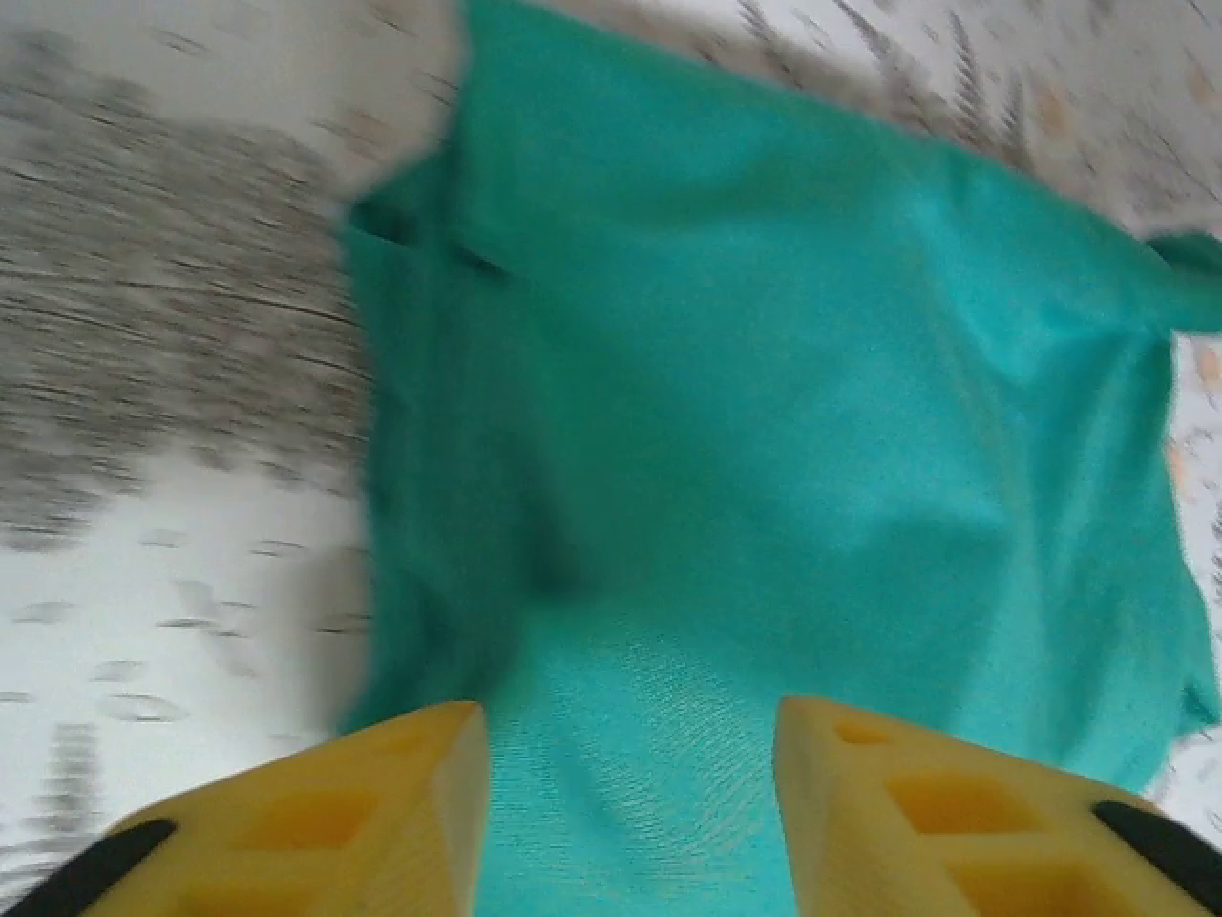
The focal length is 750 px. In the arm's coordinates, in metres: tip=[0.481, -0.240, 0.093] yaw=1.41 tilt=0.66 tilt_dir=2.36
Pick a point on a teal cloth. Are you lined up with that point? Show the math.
Teal cloth: pixel (770, 400)
Where the gripper would land if lowered vertically: (570, 692)
Offset right in the picture ≈ 0.039 m
Offset up in the picture ≈ 0.047 m
Picture right, in the arm's axes = (cos(yaw), sin(yaw)) = (cos(1.41), sin(1.41)) = (0.160, 0.987)
Picture up, in the arm's axes = (-sin(yaw), cos(yaw)) = (-0.987, 0.160)
Move = offset right × picture right + offset up × picture up = 0.039 × (0.160, 0.987) + 0.047 × (-0.987, 0.160) = (-0.040, 0.046) m
New position = tip + move = (0.481, -0.240) + (-0.040, 0.046) = (0.441, -0.194) m
Length of the move = √((-0.040)² + 0.046²) = 0.061 m
Lined up (within 0.02 m)? 0.061 ≥ 0.02, so no
